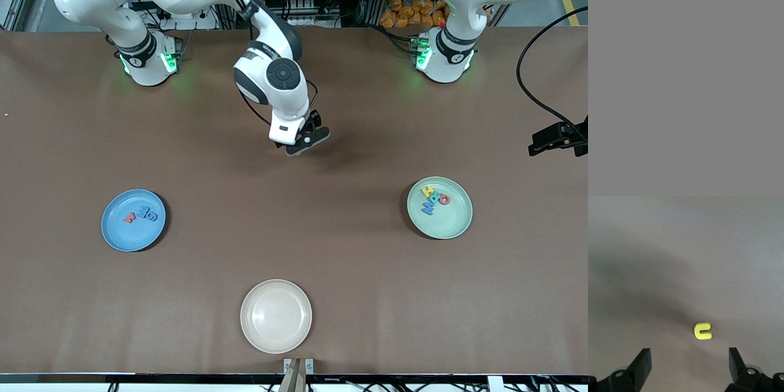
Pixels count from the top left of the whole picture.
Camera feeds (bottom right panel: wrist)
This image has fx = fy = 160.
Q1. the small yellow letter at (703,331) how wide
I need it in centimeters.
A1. 2.3 centimeters

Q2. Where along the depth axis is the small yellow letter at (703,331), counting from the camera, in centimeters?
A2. 23.6 centimeters

